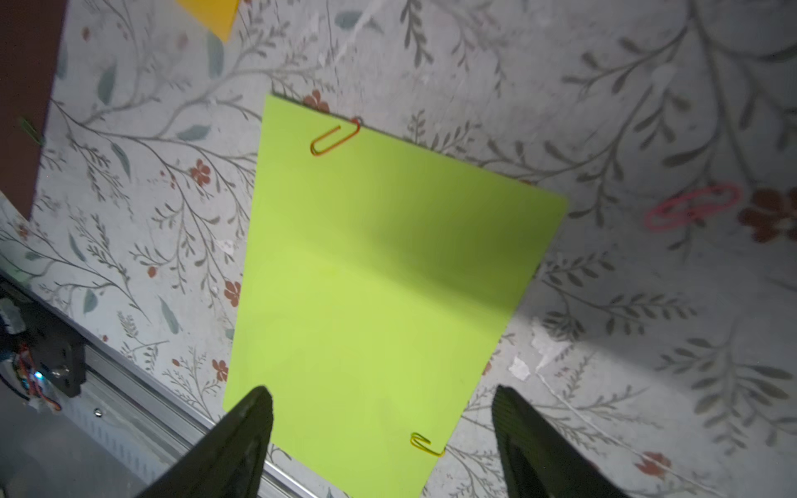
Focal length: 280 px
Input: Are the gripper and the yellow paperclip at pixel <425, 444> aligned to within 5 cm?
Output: no
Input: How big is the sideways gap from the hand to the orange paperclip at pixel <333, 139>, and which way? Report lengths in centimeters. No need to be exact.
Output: 3 cm to the left
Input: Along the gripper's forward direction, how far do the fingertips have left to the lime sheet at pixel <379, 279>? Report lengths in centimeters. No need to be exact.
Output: 6 cm
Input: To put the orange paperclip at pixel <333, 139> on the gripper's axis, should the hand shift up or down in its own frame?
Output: up
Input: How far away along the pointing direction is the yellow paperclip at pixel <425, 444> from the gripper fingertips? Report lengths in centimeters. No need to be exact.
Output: 3 cm
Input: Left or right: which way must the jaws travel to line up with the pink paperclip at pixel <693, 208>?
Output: right
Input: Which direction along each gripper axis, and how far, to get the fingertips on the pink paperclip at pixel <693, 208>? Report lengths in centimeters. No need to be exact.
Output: 11 cm to the right; 5 cm up; 3 cm forward
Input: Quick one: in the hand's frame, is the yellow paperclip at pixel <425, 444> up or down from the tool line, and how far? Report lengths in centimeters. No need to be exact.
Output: 8 cm down
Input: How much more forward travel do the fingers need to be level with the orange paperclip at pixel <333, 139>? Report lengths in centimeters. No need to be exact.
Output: 8 cm
